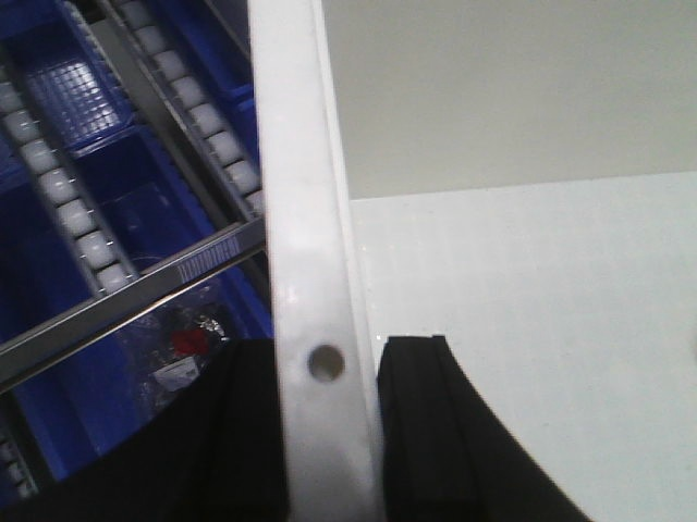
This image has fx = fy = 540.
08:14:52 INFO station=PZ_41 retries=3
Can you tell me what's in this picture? Two black gripper fingers are at a long white rod-like object with a small round hole, with blue bins and metal roller tracks on the left and a plain pale surface on the right.
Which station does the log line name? PZ_41
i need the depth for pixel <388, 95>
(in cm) 25.8 cm
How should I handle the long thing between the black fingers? Grip it evenly from both sides and keep it steady so that its smooth, rounded surface doesn't slip or roll.
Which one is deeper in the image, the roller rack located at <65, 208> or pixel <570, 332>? the roller rack located at <65, 208>
